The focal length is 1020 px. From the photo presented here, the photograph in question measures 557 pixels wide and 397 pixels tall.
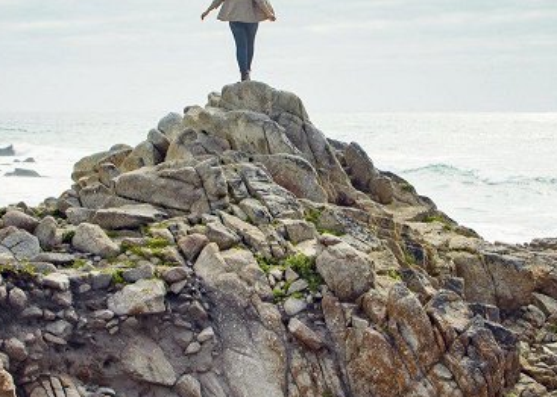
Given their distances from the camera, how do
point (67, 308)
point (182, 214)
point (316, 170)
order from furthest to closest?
point (316, 170) > point (182, 214) > point (67, 308)

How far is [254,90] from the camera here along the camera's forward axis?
18557mm

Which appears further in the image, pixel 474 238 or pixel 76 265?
pixel 474 238

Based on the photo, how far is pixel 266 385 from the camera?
11889 millimetres

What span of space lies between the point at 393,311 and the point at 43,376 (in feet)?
13.8

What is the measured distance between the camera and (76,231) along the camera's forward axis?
13186mm

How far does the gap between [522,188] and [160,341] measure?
59.5 metres

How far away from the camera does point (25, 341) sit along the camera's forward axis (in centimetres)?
1126

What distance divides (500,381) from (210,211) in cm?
474

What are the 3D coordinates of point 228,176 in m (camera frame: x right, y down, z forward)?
(-0.76, -0.33, 15.43)

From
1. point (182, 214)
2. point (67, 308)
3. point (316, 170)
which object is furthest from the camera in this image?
point (316, 170)

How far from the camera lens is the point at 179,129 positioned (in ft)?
58.2

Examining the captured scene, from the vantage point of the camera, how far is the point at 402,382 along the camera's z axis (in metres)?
11.9

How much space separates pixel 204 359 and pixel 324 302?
5.43 feet

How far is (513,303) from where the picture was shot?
1658 centimetres

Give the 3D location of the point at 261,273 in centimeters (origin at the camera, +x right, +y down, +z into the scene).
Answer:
(-21, 94, 1283)

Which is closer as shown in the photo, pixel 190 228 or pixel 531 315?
pixel 190 228

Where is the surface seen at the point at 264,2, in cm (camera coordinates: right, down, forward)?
(-24, -342, 1807)

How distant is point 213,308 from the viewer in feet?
40.5

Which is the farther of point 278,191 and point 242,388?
point 278,191

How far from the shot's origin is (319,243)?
1352 centimetres

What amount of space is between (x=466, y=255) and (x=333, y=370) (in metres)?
5.44

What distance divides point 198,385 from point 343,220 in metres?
4.18
